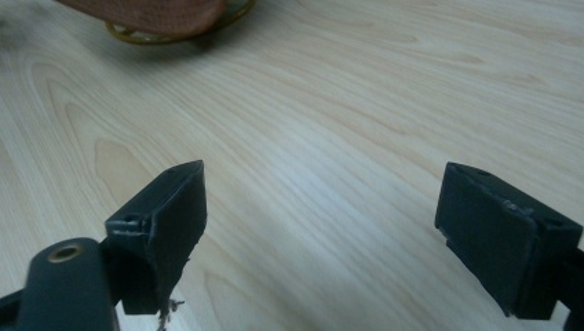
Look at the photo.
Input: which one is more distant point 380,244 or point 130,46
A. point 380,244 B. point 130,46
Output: B
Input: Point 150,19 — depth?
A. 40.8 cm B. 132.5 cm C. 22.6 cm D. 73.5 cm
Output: C
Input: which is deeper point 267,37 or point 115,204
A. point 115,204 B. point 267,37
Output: B
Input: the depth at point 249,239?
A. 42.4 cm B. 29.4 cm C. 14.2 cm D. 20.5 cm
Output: C
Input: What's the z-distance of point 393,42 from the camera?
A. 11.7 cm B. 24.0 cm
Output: B
